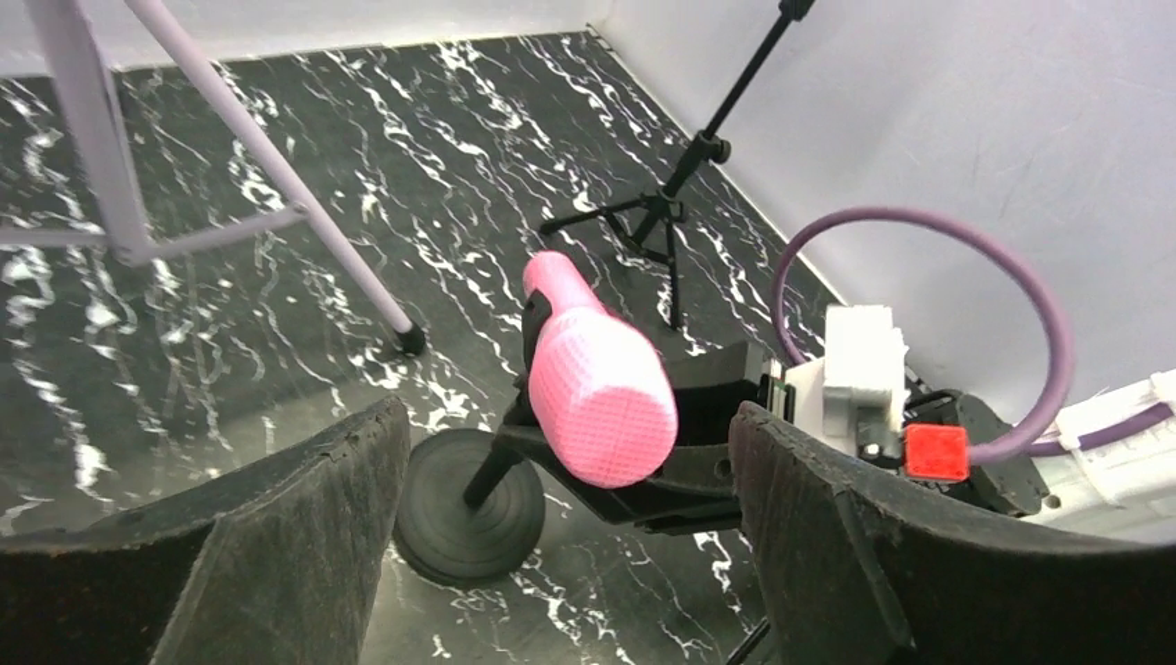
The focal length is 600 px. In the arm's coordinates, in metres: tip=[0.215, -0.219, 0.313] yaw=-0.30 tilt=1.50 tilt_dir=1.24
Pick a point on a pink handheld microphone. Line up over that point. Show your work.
Pink handheld microphone: pixel (602, 394)
Where the gripper would land: (398, 622)
Error right in the image: about 0.013 m
Error up in the image: about 0.010 m
Image right, in the arm's axes = (cos(yaw), sin(yaw)) = (cos(-0.30), sin(-0.30)) = (0.955, -0.296)
Image up, in the arm's axes = (-sin(yaw), cos(yaw)) = (0.296, 0.955)
Move = error right * image right + error up * image up = 0.013 * (0.955, -0.296) + 0.010 * (0.296, 0.955) = (0.015, 0.006) m
New position = tip + move = (0.215, -0.219) + (0.015, 0.006) = (0.230, -0.213) m
Length of the move = sqrt(0.015^2 + 0.006^2) = 0.016 m
Already lined up (within 0.02 m)? 0.016 < 0.02, so yes
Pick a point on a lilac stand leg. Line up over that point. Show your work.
Lilac stand leg: pixel (178, 42)
Where the gripper would land: (398, 622)
Error right in the image: about -0.169 m
Error up in the image: about 0.206 m
Image right, in the arm's axes = (cos(yaw), sin(yaw)) = (cos(-0.30), sin(-0.30)) = (0.955, -0.296)
Image up, in the arm's axes = (-sin(yaw), cos(yaw)) = (0.296, 0.955)
Move = error right * image right + error up * image up = -0.169 * (0.955, -0.296) + 0.206 * (0.296, 0.955) = (-0.100, 0.247) m
New position = tip + move = (0.215, -0.219) + (-0.100, 0.247) = (0.115, 0.028) m
Length of the move = sqrt((-0.100)^2 + 0.247^2) = 0.266 m
Already lined up (within 0.02 m)? 0.266 >= 0.02, so no
